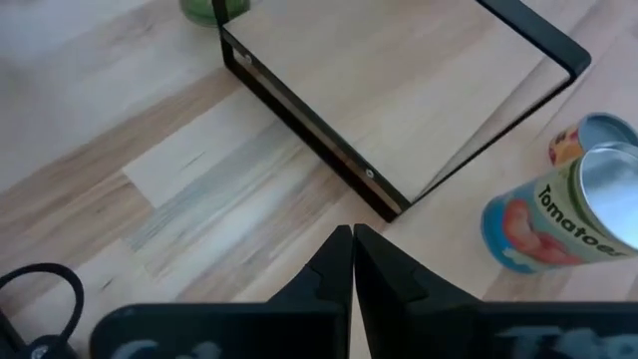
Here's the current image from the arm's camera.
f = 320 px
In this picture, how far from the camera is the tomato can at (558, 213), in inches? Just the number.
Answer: 7.7
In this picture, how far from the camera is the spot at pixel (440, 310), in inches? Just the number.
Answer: 1.8
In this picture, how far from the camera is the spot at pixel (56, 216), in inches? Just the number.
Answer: 9.0
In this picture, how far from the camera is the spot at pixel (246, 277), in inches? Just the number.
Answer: 9.1
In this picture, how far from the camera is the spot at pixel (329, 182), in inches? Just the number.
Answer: 10.5
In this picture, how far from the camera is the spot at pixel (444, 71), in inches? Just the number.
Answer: 10.6
